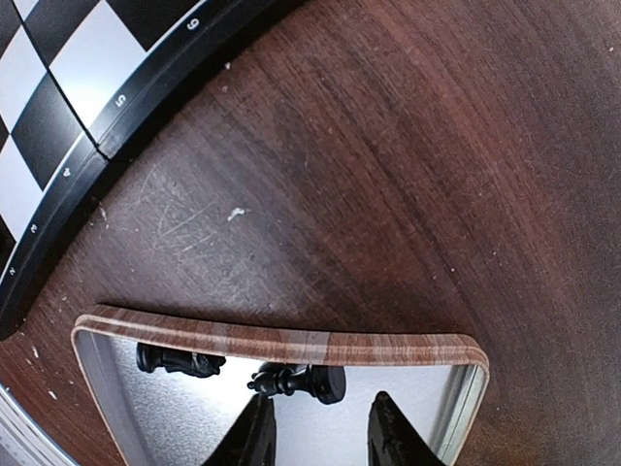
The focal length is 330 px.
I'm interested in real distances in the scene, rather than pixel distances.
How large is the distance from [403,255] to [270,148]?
0.055 metres

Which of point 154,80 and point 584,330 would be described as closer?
point 154,80

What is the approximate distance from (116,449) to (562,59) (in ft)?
0.979

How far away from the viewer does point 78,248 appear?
0.114 metres

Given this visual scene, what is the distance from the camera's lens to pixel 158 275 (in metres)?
0.114

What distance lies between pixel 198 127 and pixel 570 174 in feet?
0.435

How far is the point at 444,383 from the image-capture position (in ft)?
0.380

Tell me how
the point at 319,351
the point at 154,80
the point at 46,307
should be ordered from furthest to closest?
1. the point at 46,307
2. the point at 319,351
3. the point at 154,80

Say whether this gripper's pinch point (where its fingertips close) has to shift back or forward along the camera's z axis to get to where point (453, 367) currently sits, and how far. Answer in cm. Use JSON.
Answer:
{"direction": "forward", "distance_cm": 2.2}

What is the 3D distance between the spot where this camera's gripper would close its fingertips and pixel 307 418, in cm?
4.2

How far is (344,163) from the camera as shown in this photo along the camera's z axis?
0.329 feet

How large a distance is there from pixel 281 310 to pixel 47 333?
0.134 m

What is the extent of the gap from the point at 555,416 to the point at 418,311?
0.114m

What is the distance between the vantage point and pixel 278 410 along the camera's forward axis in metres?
0.124

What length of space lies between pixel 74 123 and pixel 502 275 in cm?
15.8

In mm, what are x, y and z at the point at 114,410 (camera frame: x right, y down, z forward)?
(-101, 90, 127)

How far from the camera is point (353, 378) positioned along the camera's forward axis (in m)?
0.118

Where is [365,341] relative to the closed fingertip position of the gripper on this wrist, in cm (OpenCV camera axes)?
(1.5, -1.7, 1.6)

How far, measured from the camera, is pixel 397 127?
0.096m

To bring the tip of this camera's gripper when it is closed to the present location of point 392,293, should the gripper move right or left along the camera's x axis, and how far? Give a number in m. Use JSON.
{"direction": "right", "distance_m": 0.025}

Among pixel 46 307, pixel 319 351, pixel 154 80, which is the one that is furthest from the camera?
pixel 46 307

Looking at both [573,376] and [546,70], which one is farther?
[573,376]

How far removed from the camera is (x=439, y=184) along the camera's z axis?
0.100 m

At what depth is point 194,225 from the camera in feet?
0.355

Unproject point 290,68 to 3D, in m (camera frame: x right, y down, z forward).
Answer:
(-0.008, -0.050, 0.094)

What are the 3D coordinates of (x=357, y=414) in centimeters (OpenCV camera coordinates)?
(1.8, 7.7, 12.3)

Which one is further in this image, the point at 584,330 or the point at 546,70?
the point at 584,330
